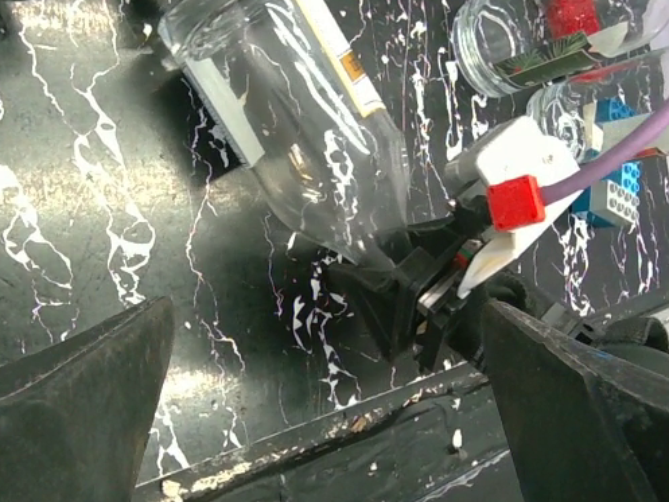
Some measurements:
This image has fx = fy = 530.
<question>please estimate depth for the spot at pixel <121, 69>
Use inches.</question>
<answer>11.8 in</answer>
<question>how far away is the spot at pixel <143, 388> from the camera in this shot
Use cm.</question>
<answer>12.6 cm</answer>
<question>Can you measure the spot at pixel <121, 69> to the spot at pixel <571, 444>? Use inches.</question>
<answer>11.7 in</answer>
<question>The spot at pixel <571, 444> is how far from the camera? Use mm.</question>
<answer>96 mm</answer>
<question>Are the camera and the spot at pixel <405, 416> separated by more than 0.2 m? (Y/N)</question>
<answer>Y</answer>
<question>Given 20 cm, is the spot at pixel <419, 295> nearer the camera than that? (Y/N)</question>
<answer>N</answer>
